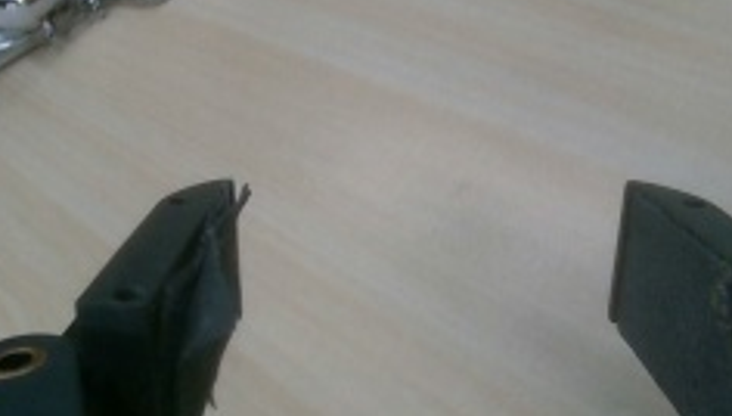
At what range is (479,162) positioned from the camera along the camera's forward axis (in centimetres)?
17.2

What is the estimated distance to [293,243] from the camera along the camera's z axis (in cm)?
18.4

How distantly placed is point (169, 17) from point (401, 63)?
10.6 centimetres

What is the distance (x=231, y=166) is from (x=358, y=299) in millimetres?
64

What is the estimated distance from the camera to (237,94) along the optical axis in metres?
0.218

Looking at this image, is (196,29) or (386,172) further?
(196,29)

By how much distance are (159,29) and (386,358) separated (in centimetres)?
16.0

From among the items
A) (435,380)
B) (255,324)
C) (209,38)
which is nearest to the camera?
(435,380)

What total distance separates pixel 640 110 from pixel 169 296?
5.03 inches

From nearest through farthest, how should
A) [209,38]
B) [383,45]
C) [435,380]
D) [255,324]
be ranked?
[435,380]
[255,324]
[383,45]
[209,38]

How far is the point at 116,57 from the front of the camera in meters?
0.254

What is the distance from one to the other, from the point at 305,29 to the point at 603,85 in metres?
0.099

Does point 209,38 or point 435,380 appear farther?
point 209,38

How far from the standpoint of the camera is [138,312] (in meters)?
0.068

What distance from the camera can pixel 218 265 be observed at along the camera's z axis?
90 mm

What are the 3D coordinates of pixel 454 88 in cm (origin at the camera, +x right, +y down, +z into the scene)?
(2.4, -3.3, 18.5)

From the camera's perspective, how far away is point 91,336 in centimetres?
6.8

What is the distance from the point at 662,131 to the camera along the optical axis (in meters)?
0.156

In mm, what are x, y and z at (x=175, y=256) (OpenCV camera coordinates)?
(-22, 5, 78)

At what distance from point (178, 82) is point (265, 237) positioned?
7.8cm

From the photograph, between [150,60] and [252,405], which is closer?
[252,405]

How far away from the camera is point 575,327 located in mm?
145

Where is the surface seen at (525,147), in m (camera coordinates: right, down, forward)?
(0.040, -0.015, 0.168)
